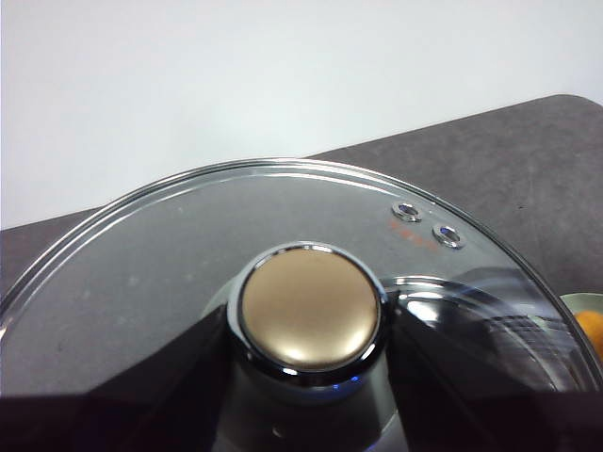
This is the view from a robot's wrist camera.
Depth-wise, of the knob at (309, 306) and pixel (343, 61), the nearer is the knob at (309, 306).
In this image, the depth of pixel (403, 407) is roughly 10.7 centimetres.
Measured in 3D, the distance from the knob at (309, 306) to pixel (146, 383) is 4.1 centimetres.
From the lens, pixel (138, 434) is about 7.0 centimetres away.
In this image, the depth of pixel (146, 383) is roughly 8.3 centimetres.
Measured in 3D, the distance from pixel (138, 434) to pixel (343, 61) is 74.3 centimetres.
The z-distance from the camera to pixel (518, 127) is 89.7 centimetres.
